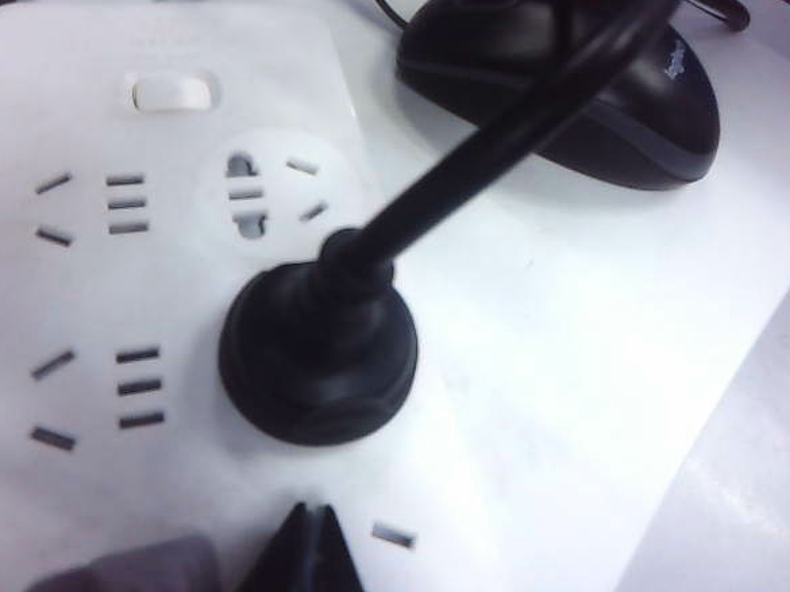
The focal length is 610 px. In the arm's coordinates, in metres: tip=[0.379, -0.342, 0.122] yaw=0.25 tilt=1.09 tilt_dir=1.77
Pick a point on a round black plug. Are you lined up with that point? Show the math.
Round black plug: at (318, 350)
Spot straight below the gripper: (312, 521)
Offset right in the picture ≈ -0.002 m
Offset up in the picture ≈ 0.022 m
Picture right, in the arm's axes = (cos(yaw), sin(yaw)) = (cos(0.25), sin(0.25)) = (0.969, 0.247)
Picture up, in the arm's axes = (-sin(yaw), cos(yaw)) = (-0.247, 0.969)
Move = offset right × picture right + offset up × picture up = -0.002 × (0.969, 0.247) + 0.022 × (-0.247, 0.969) = (-0.007, 0.021) m
Target = tip + move = (0.379, -0.342) + (-0.007, 0.021) = (0.372, -0.321) m
Length of the move = √((-0.007)² + 0.021²) = 0.022 m
Lined up (within 0.02 m)? 0.022 ≥ 0.02, so no
